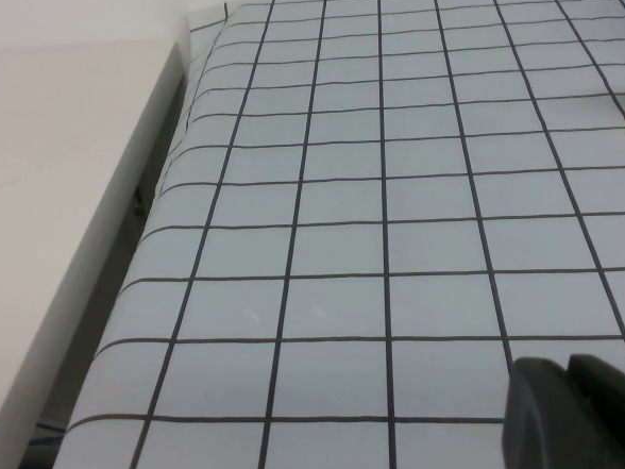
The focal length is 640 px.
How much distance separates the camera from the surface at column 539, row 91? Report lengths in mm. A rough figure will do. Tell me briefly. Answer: 437 mm.
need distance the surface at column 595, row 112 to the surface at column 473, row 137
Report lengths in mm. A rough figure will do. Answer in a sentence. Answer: That's roughly 78 mm.
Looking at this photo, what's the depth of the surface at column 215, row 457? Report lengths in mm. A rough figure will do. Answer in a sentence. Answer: It's roughly 248 mm from the lens.
